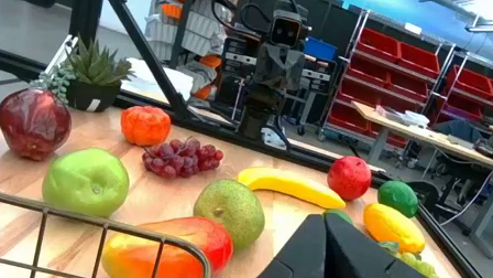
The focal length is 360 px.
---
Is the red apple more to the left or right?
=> left
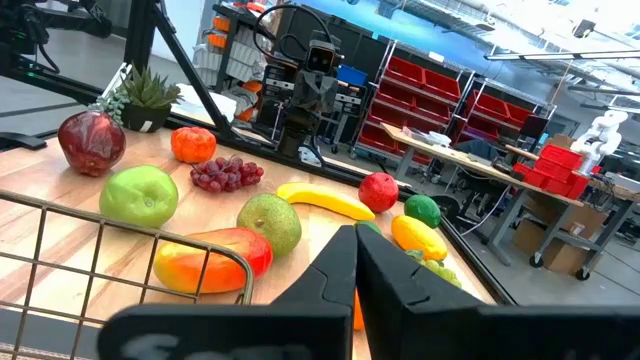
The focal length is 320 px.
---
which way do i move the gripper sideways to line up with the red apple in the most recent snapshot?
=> left
